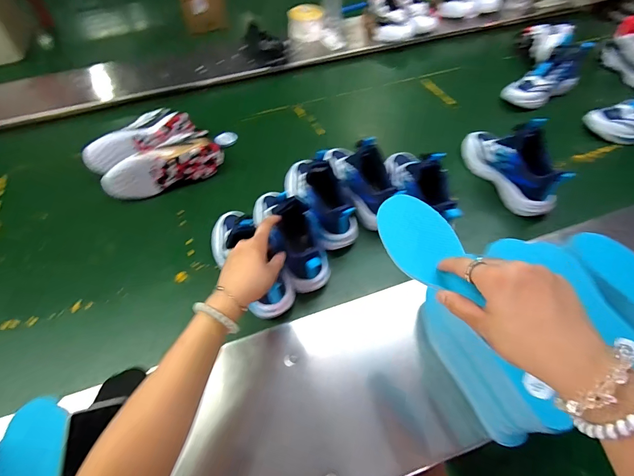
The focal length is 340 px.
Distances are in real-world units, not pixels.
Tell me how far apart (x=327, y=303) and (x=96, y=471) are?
0.366 metres

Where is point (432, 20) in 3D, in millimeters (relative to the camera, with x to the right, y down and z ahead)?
(357, -677, 1067)

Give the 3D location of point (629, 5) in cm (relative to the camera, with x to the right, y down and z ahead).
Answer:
(106.6, -79.6, 119.5)

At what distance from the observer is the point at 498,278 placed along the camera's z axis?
0.914 ft

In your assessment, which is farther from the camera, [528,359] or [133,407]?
[133,407]

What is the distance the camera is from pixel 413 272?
1.187ft

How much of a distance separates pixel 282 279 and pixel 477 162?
0.506 m

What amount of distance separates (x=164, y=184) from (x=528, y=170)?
2.382 feet

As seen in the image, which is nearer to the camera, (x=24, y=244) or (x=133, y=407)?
(x=133, y=407)

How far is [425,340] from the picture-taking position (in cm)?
53.1

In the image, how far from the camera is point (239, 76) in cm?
104.0

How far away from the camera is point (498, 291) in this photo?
0.277 metres

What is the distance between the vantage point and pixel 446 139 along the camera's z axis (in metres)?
0.938

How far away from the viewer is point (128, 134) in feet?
2.383

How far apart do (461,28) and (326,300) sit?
1.095 m

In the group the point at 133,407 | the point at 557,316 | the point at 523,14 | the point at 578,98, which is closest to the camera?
the point at 557,316

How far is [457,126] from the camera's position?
0.928 meters

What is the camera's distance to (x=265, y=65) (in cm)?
101.1

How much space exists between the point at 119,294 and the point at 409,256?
1.694 ft

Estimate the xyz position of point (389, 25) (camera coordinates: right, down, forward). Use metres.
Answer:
(0.221, -0.652, 1.048)

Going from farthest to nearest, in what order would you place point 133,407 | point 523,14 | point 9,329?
point 523,14 → point 9,329 → point 133,407

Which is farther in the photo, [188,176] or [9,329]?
[188,176]

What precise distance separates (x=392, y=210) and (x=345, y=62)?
2.939 ft
